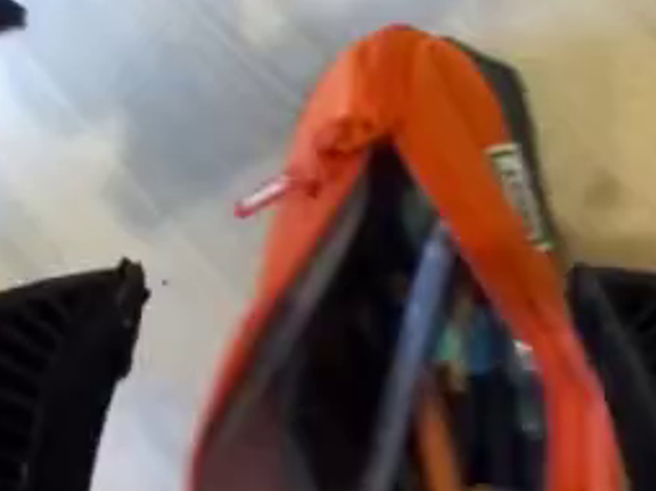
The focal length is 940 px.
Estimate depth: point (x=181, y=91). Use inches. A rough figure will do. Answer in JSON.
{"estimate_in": 15}
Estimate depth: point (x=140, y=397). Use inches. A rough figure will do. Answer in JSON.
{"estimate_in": 15}
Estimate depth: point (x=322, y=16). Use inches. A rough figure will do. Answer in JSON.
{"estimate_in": 14}
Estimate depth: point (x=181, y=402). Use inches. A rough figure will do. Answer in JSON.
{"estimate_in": 15}
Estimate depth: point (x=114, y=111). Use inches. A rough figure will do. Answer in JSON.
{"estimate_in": 15}
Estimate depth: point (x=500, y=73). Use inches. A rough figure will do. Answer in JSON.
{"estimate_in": 13}
